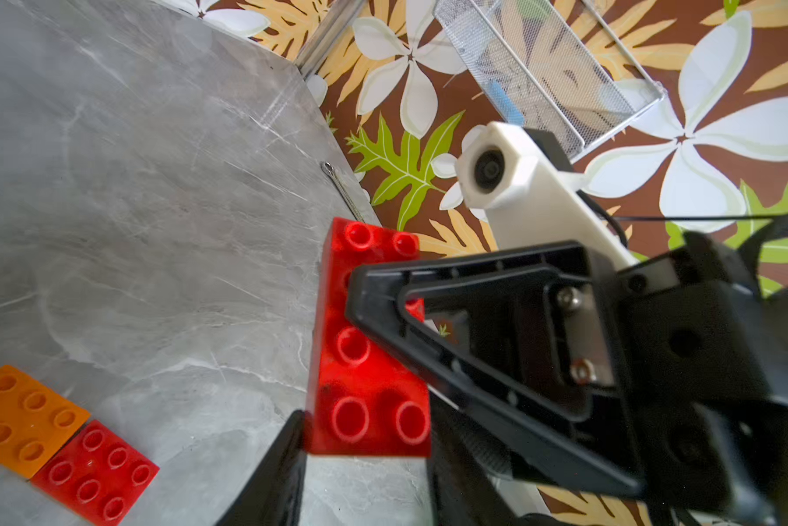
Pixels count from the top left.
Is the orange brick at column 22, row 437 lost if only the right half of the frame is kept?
yes
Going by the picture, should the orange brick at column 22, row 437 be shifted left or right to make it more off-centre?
left
